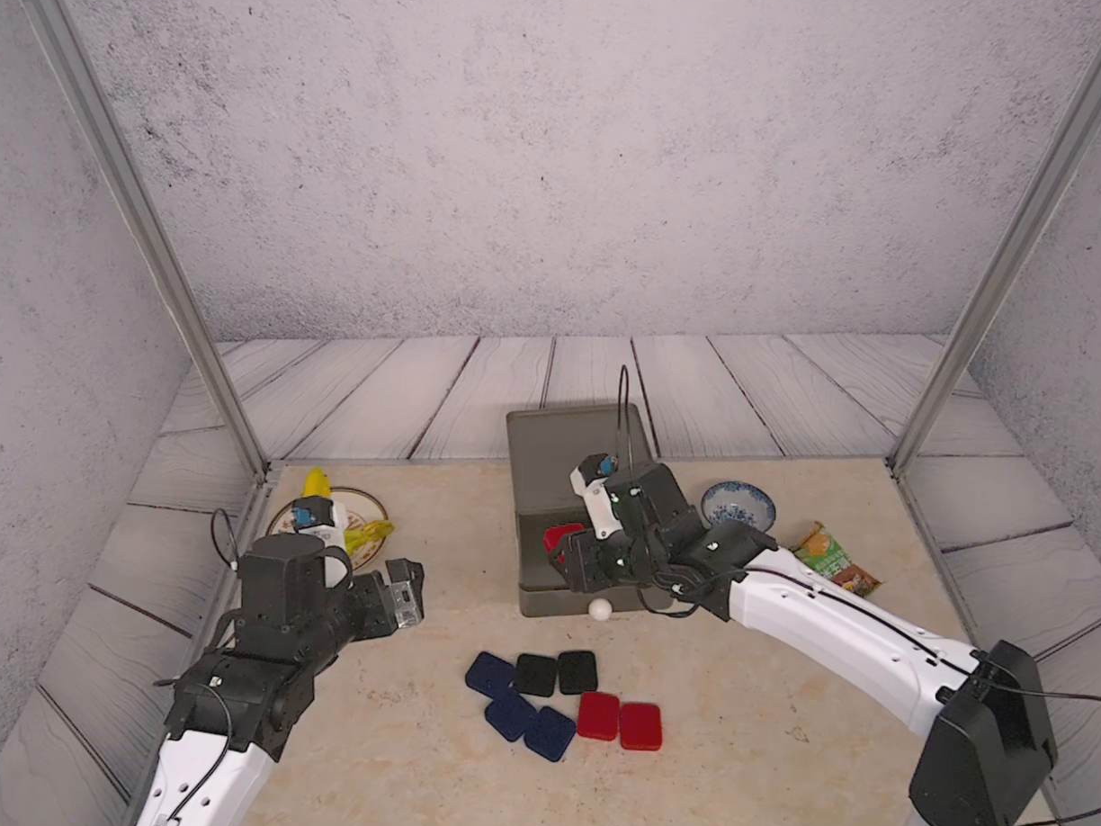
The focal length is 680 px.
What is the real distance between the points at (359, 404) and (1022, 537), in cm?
104.9
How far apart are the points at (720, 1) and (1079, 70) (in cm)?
44.3
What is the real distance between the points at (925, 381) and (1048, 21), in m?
0.505
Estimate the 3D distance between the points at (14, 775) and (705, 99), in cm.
107.8
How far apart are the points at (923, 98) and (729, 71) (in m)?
0.243
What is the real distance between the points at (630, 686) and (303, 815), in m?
0.455
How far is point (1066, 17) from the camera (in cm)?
76.7
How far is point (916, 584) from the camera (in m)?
1.070
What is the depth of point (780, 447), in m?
1.266
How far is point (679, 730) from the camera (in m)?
0.912
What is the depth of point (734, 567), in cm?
58.1
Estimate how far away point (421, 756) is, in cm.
89.5
